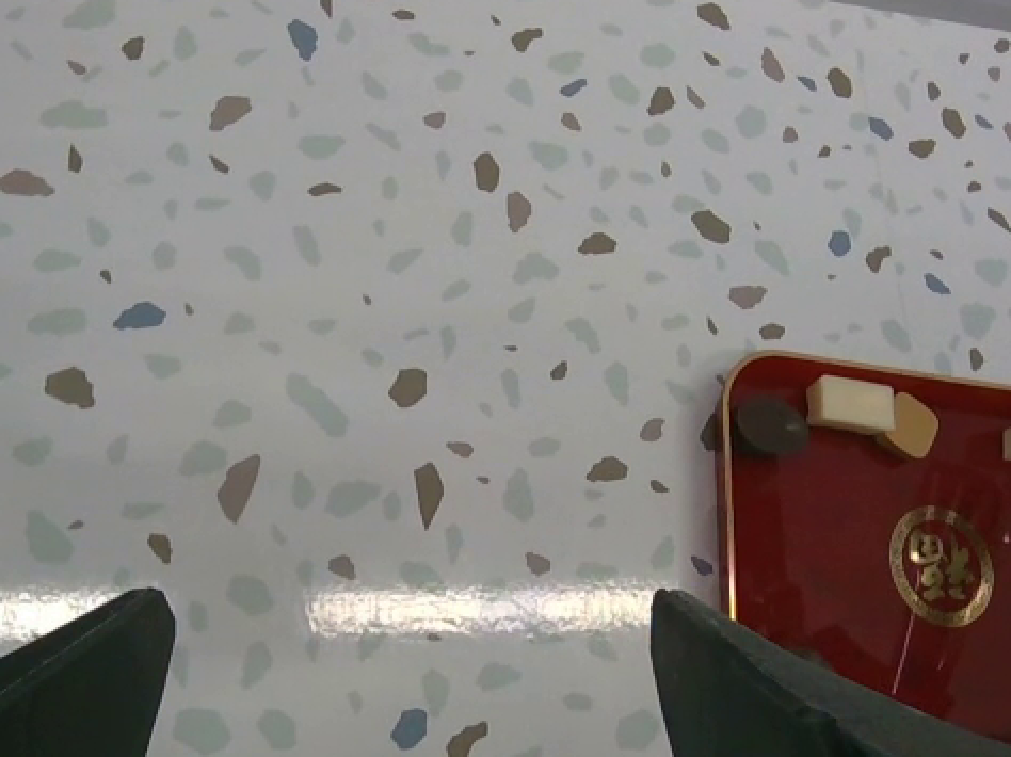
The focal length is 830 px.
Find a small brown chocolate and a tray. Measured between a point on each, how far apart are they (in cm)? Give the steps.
Small brown chocolate: pixel (768, 425), depth ≈ 35.8 cm
Tray: pixel (997, 642), depth ≈ 37.3 cm
Difference across the image ≈ 14.8 cm
Depth difference = 37.3 - 35.8 = 1.5 cm
Total distance = √(difference across the image² + depth difference²) = √(14.8² + 1.5²) = 14.9 cm
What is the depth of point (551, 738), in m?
0.321
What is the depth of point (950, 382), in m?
0.390
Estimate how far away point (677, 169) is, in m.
0.404
